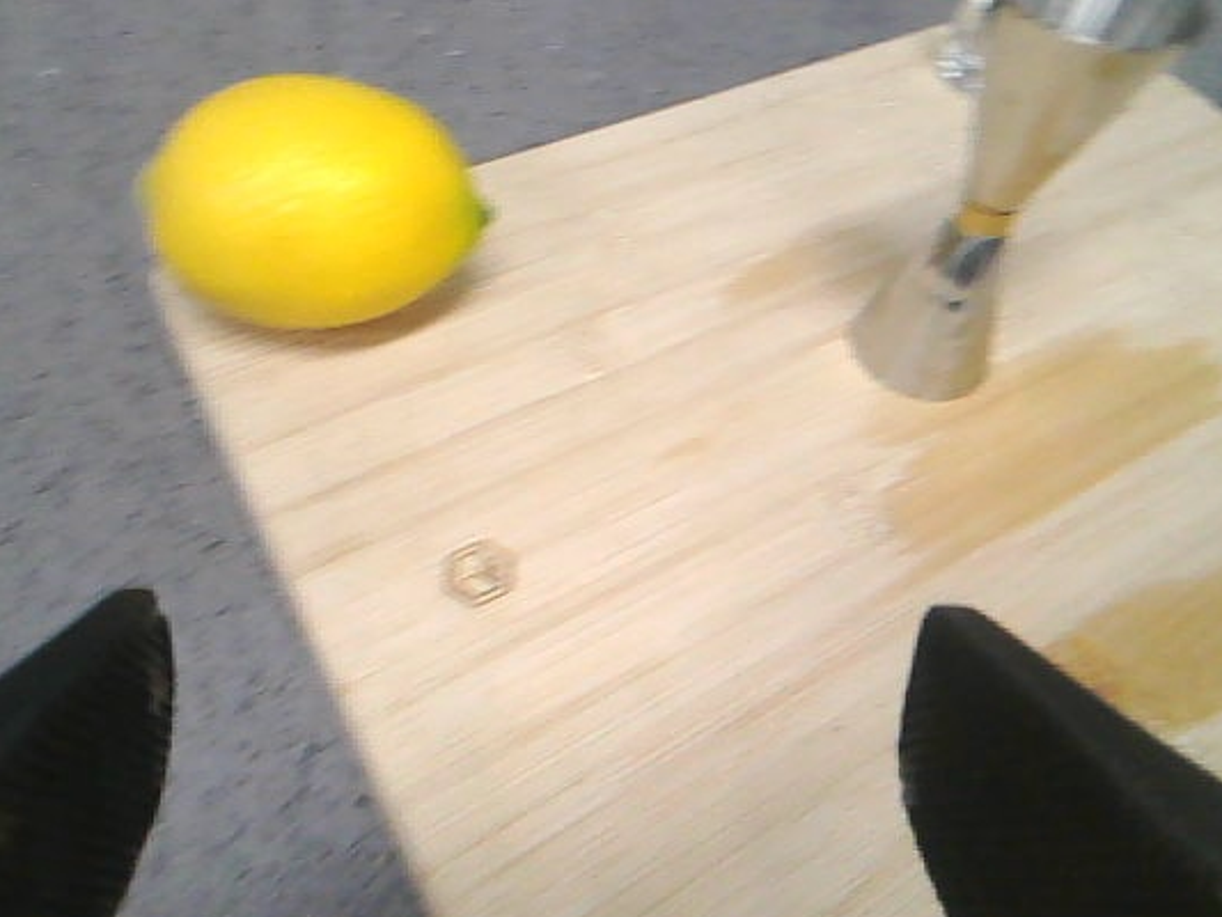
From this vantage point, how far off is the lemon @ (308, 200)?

Depth: 27.8 cm.

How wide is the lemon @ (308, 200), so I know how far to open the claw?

It measures about 8.0 cm.

